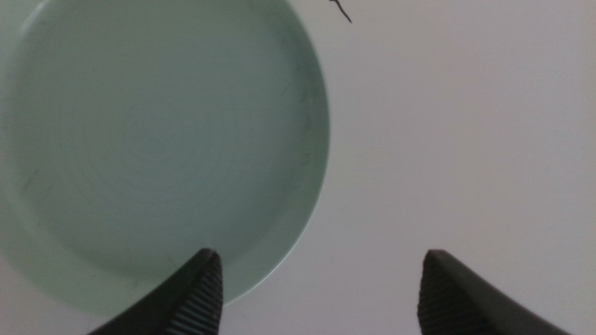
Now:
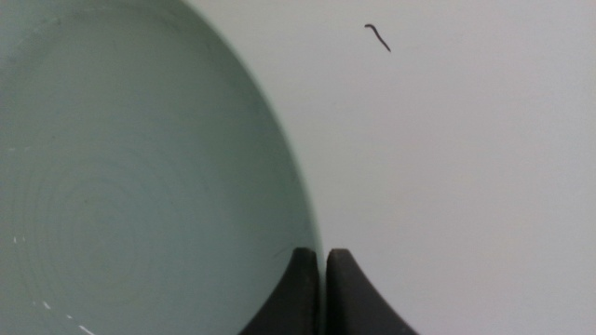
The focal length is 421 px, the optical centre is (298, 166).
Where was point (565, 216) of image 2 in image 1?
[502, 174]
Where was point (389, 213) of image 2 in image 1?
[347, 177]
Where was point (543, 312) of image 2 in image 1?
[484, 261]
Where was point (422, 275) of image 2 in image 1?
[377, 233]
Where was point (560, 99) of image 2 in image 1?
[496, 69]
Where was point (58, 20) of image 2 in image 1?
out of view
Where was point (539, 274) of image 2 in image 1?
[480, 227]
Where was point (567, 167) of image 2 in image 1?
[503, 130]
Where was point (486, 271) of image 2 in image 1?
[434, 226]
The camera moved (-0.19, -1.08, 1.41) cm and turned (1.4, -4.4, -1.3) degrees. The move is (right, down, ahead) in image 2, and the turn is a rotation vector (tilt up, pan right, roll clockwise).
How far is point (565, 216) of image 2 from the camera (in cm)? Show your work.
Same point in image 1: (502, 174)
Lens distortion: small
With the camera's turn undone = (502, 174) rotated by (-1.4, 4.4, 1.3) degrees = (543, 190)
Parallax in y = 190 − 216 = -26 px
Pixels from centre = 190 − 166 = 24 px
Depth = (focal length × move down − pixels from centre × move ahead) / parallax = (421 × (-1.08) − 24 × 1.41) / (-26) = (-454.68 − 33.84) / (-26) = -488.52 / (-26) = 18.8 cm
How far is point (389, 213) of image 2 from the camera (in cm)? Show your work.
Same point in image 1: (347, 177)
Lens distortion: small
With the camera's turn undone = (347, 177) rotated by (-1.4, 4.4, 1.3) degrees = (380, 189)
Parallax in y = 189 − 213 = -24 px
Pixels from centre = 189 − 166 = 23 px
Depth = (focal length × move down − pixels from centre × move ahead) / parallax = (421 × (-1.08) − 23 × 1.41) / (-24) = (-454.68 − 32.43) / (-24) = -487.11 / (-24) = 20.3 cm
